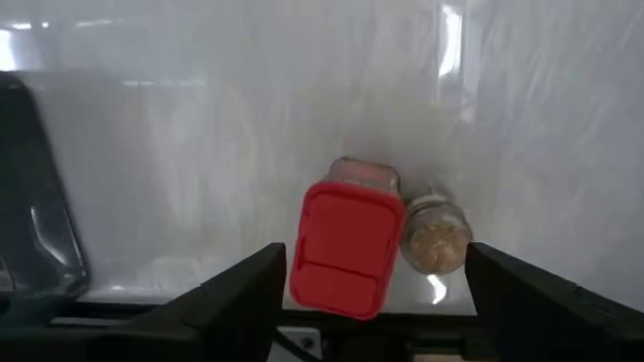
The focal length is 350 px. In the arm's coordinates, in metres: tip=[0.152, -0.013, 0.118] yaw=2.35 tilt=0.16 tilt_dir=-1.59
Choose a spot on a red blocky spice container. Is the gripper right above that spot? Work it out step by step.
Red blocky spice container: pixel (345, 249)
Spot straight below the gripper: (380, 224)
Gap right in the picture ≈ -0.014 m
Gap up in the picture ≈ -0.010 m
Picture right, in the arm's axes = (cos(yaw), sin(yaw)) = (cos(2.35), sin(2.35)) = (-0.703, 0.711)
Picture up, in the arm's axes = (-sin(yaw), cos(yaw)) = (-0.711, -0.703)
Move = gap right × picture right + gap up × picture up = -0.014 × (-0.703, 0.711) + (-0.010) × (-0.711, -0.703) = (0.017, -0.003) m
New position = tip + move = (0.152, -0.013) + (0.017, -0.003) = (0.169, -0.016) m
Distance to move = √(0.017² + (-0.003)²) = 0.017 m
Lined up (within 0.02 m)? 0.017 < 0.02, so yes
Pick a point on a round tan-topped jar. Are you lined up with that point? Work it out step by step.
Round tan-topped jar: pixel (435, 232)
Spot straight below the gripper: (380, 224)
Gap right in the picture ≈ 0.028 m
Gap up in the picture ≈ -0.015 m
Picture right, in the arm's axes = (cos(yaw), sin(yaw)) = (cos(2.35), sin(2.35)) = (-0.703, 0.711)
Picture up, in the arm's axes = (-sin(yaw), cos(yaw)) = (-0.711, -0.703)
Move = gap right × picture right + gap up × picture up = 0.028 × (-0.703, 0.711) + (-0.015) × (-0.711, -0.703) = (-0.009, 0.030) m
New position = tip + move = (0.152, -0.013) + (-0.009, 0.030) = (0.143, 0.017) m
Distance to move = √((-0.009)² + 0.030²) = 0.031 m
Lined up (within 0.02 m)? 0.031 ≥ 0.02, so no
